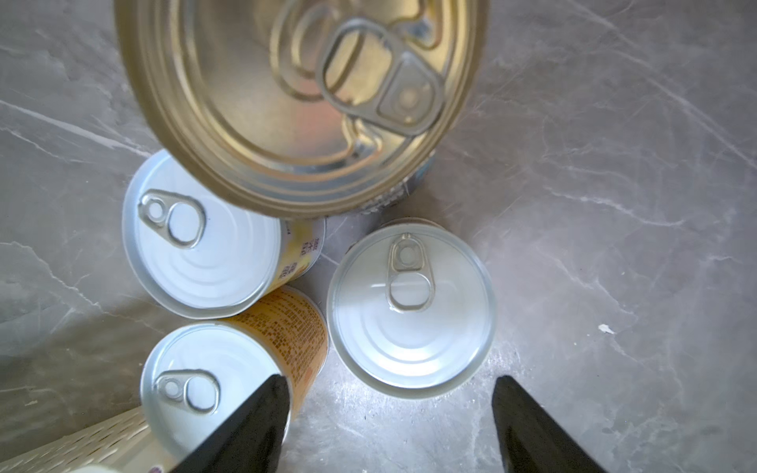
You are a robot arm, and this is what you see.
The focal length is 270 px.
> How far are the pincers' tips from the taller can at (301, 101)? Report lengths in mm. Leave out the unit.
91
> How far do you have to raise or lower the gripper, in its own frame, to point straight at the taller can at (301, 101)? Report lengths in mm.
87 up
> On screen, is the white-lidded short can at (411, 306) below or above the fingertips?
above
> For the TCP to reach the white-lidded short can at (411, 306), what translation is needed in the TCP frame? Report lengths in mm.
11 to the right, 7 up, 34 forward
